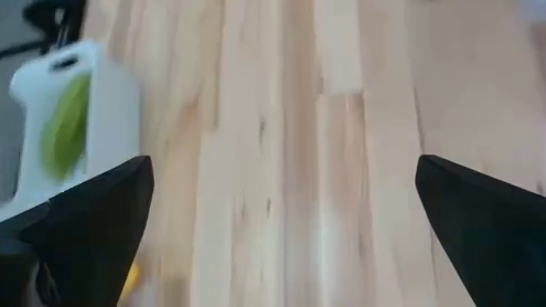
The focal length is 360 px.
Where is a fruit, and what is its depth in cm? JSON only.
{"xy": [66, 126], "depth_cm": 42.7}
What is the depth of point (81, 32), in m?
0.537
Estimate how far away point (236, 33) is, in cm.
41.5
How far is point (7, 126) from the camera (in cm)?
198.7
